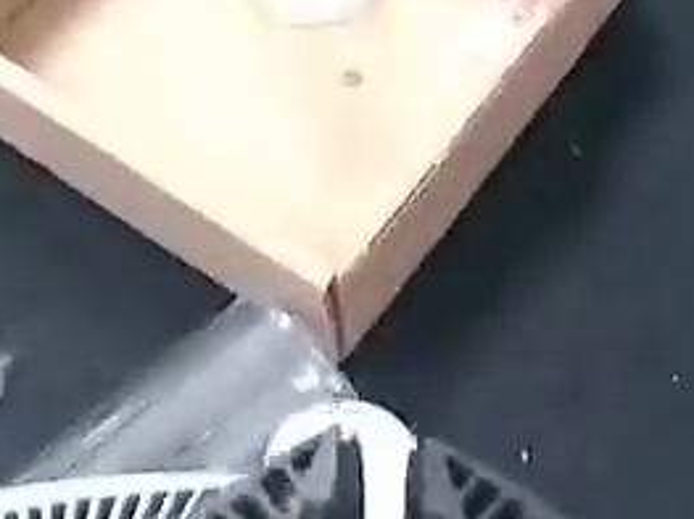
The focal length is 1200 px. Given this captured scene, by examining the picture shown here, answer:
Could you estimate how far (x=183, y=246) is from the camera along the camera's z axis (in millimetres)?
305

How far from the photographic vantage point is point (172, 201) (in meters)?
0.280

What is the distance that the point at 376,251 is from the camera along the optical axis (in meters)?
0.275

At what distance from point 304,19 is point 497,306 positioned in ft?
0.329

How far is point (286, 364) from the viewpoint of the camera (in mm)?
280

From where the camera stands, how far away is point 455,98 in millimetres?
326

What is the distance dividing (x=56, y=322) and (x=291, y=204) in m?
0.067

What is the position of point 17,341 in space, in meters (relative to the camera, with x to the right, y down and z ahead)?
(-0.084, 0.021, 0.314)

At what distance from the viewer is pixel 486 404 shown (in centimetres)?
29.5

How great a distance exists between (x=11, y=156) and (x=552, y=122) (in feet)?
0.484

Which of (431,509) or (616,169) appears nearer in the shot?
(431,509)

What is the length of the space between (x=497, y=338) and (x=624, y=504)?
0.052 m

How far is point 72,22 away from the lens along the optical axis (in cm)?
34.8

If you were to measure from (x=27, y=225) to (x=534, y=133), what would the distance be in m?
0.138

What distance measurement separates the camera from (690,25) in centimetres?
33.0

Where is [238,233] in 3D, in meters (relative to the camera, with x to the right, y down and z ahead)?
(-0.024, -0.006, 0.268)

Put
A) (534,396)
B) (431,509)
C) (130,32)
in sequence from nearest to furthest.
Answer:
(431,509) < (534,396) < (130,32)

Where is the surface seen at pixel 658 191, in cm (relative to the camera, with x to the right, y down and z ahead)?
(8.3, -1.8, 31.2)

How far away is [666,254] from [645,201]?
0.016 m

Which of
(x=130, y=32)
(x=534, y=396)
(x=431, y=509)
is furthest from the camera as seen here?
(x=130, y=32)

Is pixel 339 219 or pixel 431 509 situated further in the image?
pixel 339 219

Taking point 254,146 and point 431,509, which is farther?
point 254,146

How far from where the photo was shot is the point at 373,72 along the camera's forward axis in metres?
0.332
